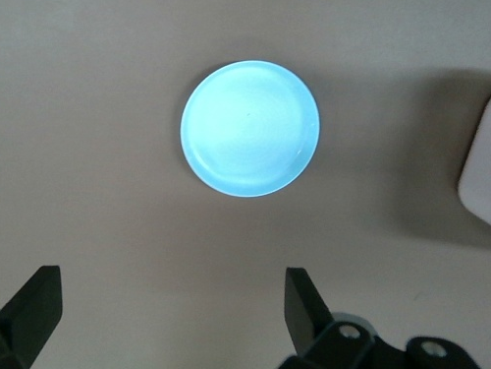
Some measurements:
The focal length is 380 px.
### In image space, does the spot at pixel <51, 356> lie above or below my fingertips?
Below

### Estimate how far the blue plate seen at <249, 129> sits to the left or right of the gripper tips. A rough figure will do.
Right 83 millimeters

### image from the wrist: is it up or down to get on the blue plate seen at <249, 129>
Up

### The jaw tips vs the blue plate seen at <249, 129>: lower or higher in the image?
Lower

